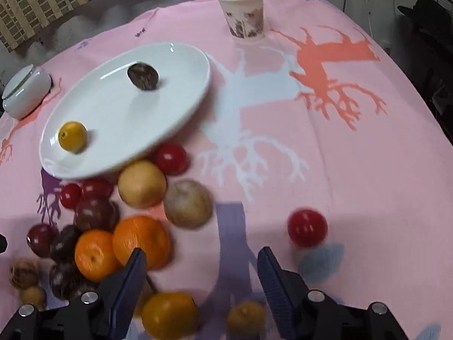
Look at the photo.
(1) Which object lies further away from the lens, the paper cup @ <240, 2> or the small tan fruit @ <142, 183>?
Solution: The paper cup
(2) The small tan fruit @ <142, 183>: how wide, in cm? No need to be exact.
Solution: 4cm
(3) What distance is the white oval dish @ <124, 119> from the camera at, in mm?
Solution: 275mm
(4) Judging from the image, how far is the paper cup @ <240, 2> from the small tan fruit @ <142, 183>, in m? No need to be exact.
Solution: 0.28m
